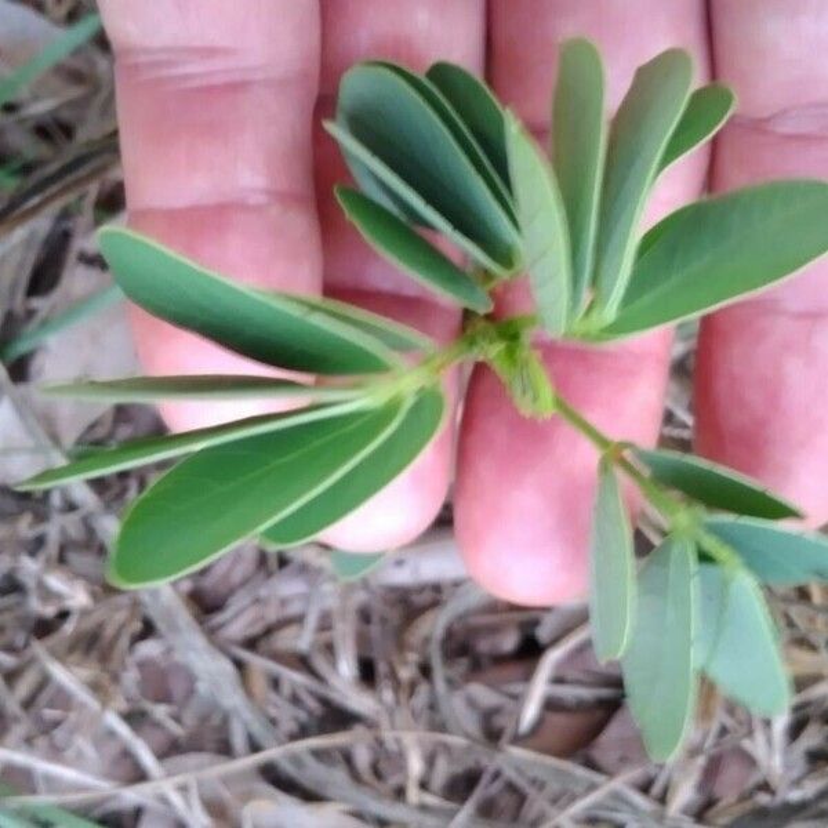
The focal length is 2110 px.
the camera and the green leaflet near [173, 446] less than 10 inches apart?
Yes
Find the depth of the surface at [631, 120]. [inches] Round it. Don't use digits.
Seven inches
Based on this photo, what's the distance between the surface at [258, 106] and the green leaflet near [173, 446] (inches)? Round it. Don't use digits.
Three inches
